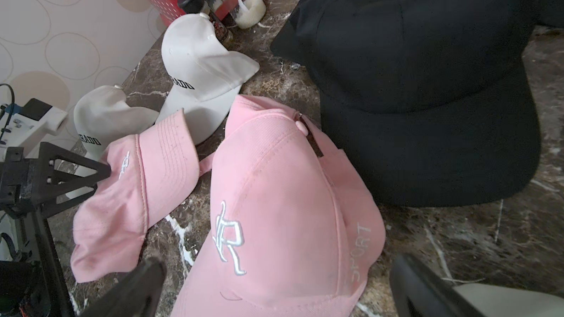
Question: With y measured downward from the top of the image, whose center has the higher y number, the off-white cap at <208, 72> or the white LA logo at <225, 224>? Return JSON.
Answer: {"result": "the white LA logo"}

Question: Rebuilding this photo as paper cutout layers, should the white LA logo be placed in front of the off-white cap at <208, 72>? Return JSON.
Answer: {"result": "yes"}

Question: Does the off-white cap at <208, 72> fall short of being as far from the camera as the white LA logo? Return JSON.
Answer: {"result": "no"}

